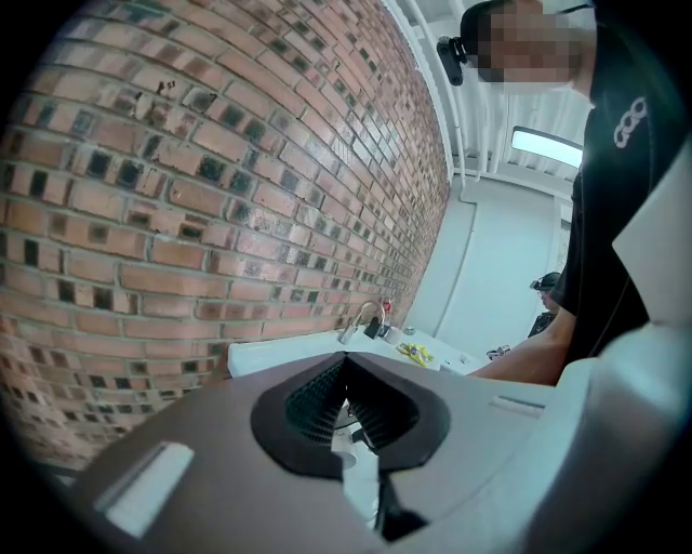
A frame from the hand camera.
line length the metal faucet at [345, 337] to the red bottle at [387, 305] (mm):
410
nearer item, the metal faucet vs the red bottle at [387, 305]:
metal faucet
